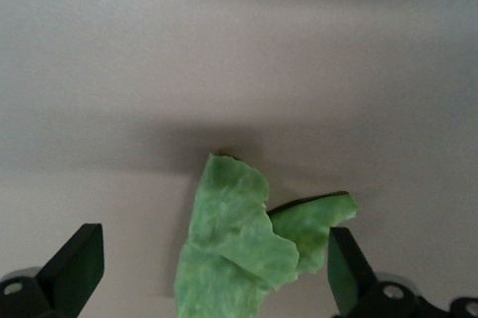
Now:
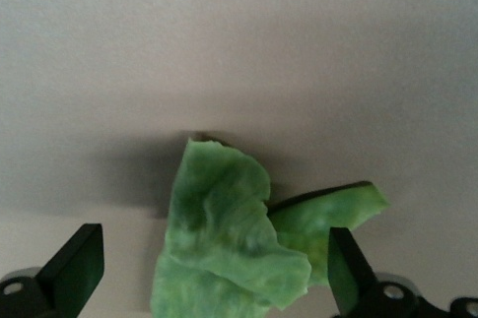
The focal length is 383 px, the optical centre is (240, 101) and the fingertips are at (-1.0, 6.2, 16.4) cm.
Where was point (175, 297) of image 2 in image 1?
[194, 279]
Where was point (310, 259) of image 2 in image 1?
[299, 249]
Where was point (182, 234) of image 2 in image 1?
[202, 227]
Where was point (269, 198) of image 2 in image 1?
[268, 199]
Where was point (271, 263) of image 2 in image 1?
[268, 250]
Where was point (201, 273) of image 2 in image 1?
[215, 259]
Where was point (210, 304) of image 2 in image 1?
[221, 285]
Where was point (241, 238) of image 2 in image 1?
[246, 229]
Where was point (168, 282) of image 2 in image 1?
[189, 265]
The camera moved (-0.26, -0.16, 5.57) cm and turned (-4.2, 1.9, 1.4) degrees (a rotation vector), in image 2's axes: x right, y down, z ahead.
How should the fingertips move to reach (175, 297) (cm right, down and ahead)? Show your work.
Same point in image 1: (194, 279)
Lens distortion: small
With the camera's turn undone = (194, 279) rotated by (4.2, -1.9, -1.4) degrees = (187, 248)
Parallax in y = 248 - 297 = -49 px
Pixels from centre = 248 - 101 = 147 px
Depth = (focal length · move down - pixels from centre · move ahead) / parallax = (383 · (-0.16) - 147 · 5.57) / (-49) = (-61.28 - 818.79) / (-49) = -880.07 / (-49) = 18.0 cm
Right of the camera = (x - centre x) · depth / focal length = (175 - 240) · 18.0 / 383 = -3.1 cm
Down from the camera = (y - centre y) · depth / focal length = (297 - 101) · 18.0 / 383 = 9.2 cm
Offset = (right, down, depth) - fingertips = (-3.1, 9.2, 18.0) - (-1.0, 6.2, 16.4) = (-2.1, 3.0, 1.6) cm
Between the fingers? no
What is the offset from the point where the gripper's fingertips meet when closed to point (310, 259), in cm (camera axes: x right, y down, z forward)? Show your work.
Same point in image 1: (299, 249)
Lens distortion: small
With the camera's turn undone = (299, 249) rotated by (4.2, -1.9, -1.4) degrees = (288, 216)
Parallax in y = 216 - 259 = -43 px
Pixels from centre = 216 - 101 = 115 px
Depth = (focal length · move down - pixels from centre · move ahead) / parallax = (383 · (-0.16) - 115 · 5.57) / (-43) = (-61.28 - 640.55) / (-43) = -701.83 / (-43) = 16.3 cm
Right of the camera = (x - centre x) · depth / focal length = (310 - 240) · 16.3 / 383 = 3.0 cm
Down from the camera = (y - centre y) · depth / focal length = (259 - 101) · 16.3 / 383 = 6.7 cm
Offset = (right, down, depth) - fingertips = (3.0, 6.7, 16.3) - (-1.0, 6.2, 16.4) = (4.0, 0.5, -0.1) cm
Between the fingers? maybe
